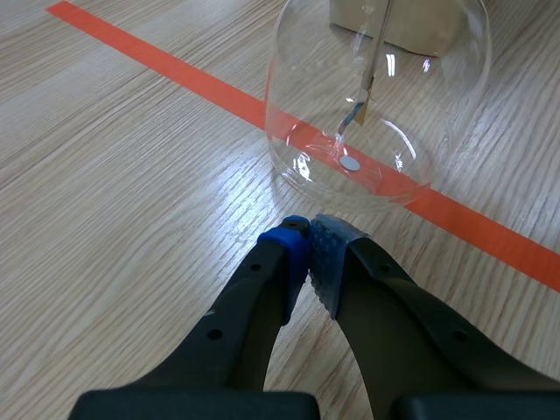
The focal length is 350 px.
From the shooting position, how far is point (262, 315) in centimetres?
8.0

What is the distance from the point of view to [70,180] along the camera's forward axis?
0.617 ft

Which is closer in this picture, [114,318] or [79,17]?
[114,318]

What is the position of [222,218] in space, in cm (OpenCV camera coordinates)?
(-3.1, 0.1, 17.6)

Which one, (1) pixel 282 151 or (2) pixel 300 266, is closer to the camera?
(2) pixel 300 266

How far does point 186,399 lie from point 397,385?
0.174 feet

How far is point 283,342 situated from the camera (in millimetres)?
144

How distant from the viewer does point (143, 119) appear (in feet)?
0.698

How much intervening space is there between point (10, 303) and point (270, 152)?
14.5 cm

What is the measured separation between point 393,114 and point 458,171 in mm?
54

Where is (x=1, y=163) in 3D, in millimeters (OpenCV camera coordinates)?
(-162, -31, 195)

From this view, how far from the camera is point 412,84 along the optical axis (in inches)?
9.12

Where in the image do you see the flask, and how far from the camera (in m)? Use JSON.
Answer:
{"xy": [376, 106], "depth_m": 0.219}

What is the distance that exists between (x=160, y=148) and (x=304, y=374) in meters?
0.145

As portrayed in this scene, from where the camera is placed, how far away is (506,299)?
154 millimetres

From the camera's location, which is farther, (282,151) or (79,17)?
(79,17)

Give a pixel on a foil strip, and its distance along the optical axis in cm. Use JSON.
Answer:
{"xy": [355, 115], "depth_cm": 21.0}

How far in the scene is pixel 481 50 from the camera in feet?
0.833

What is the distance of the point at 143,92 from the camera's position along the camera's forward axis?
0.226 meters
